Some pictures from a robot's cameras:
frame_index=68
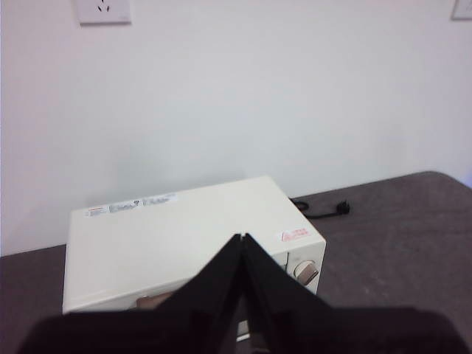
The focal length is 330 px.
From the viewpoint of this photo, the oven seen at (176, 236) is 19.8 in away.
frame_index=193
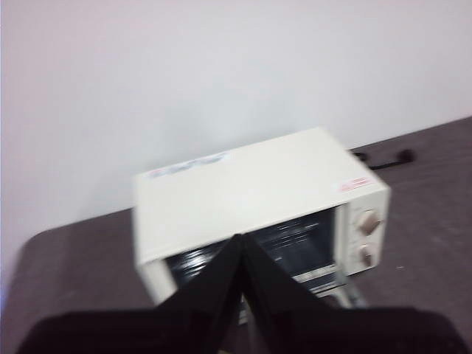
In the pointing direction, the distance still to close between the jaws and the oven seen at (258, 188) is 14.7 in.
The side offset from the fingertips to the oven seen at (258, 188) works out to 1.0 in right.
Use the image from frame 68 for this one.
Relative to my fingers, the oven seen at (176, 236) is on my left.
